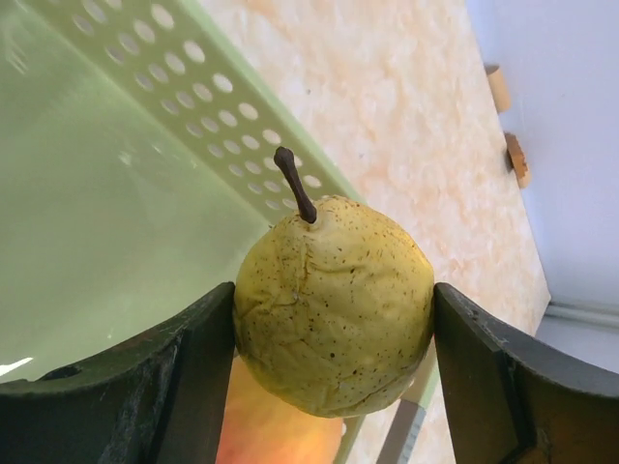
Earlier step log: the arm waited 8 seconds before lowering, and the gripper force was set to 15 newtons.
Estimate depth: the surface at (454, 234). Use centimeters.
42
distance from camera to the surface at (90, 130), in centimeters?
21
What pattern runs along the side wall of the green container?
It has rows of small oval holes.
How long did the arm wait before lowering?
8 seconds
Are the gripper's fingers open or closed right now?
The gripper is partly open, with its fingers on either side of a piece of fruit.
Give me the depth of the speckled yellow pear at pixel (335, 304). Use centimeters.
12
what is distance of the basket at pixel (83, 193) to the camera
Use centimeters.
20
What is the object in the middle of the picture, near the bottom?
It is a yellow pear with a dark stem.
